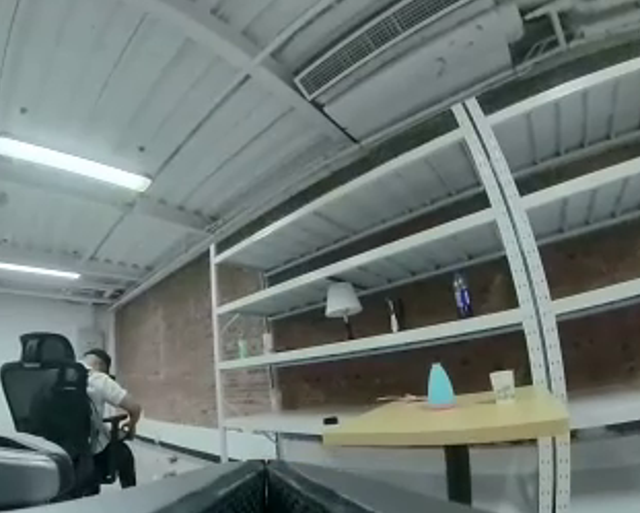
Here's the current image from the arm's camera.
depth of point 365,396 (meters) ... 2.0
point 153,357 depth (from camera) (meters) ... 4.0
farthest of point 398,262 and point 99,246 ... point 99,246
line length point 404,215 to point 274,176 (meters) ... 1.5
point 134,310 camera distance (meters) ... 4.8
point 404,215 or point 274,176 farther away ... point 274,176
